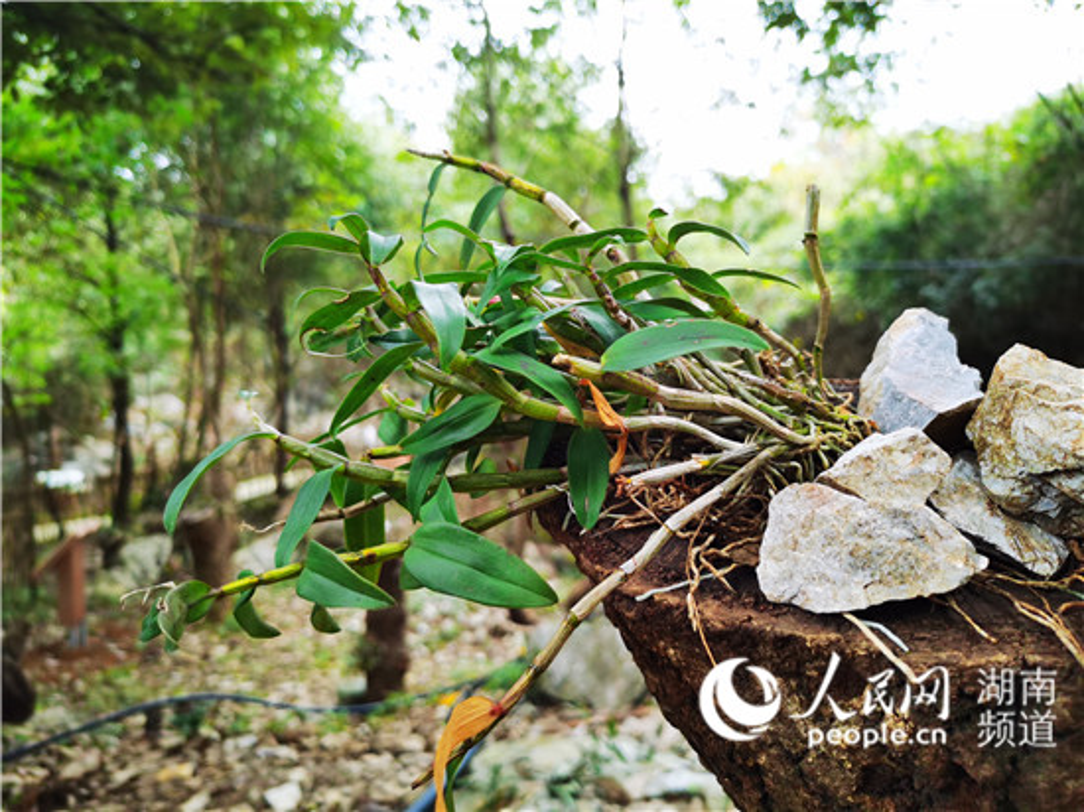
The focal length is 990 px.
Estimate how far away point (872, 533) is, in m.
0.346
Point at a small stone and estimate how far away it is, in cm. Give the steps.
Pixel: (858, 552)
Opposite edges: (761, 544), (986, 560)
Span in pixels = √((986 − 761)² + (560 − 544)²) = 226 px
Actual span ≈ 7.8 cm
Distance from the camera = focal length × actual span ÷ span in pixels = 990 × 7.8 ÷ 226 = 34.2 cm
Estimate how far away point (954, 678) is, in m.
0.316
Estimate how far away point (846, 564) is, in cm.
34.3
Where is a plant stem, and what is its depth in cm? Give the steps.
Pixel: (678, 397)
Opposite edges: (554, 359), (816, 440)
Span in pixels = √((816 − 554)² + (440 − 359)²) = 274 px
Actual span ≈ 10.5 cm
Distance from the camera = focal length × actual span ÷ span in pixels = 990 × 10.5 ÷ 274 = 37.9 cm
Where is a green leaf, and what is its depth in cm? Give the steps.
Pixel: (675, 343)
Opposite edges: (602, 357), (755, 334)
Span in pixels = √((755 − 602)² + (357 − 334)²) = 155 px
Actual span ≈ 5.4 cm
Distance from the camera = focal length × actual span ÷ span in pixels = 990 × 5.4 ÷ 155 = 34.5 cm
